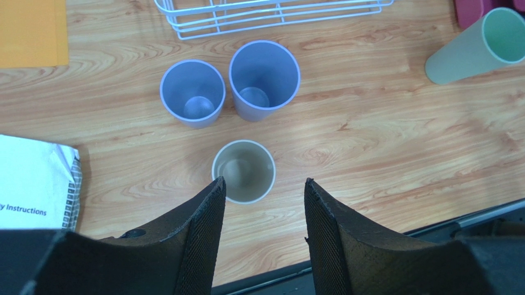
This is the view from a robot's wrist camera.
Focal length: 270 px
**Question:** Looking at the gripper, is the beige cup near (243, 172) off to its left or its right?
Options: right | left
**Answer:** left

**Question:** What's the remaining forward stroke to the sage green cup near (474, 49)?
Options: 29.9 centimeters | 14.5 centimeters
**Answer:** 29.9 centimeters

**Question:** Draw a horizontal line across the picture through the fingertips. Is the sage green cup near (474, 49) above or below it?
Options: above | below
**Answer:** above

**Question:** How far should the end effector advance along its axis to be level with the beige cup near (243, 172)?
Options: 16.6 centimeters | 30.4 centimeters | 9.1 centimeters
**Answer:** 16.6 centimeters

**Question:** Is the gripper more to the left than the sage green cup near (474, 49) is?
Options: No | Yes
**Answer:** Yes

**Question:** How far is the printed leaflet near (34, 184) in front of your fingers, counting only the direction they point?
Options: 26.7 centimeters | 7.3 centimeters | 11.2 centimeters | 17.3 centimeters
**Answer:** 11.2 centimeters

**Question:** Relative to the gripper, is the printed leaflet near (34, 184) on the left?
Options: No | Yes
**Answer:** Yes

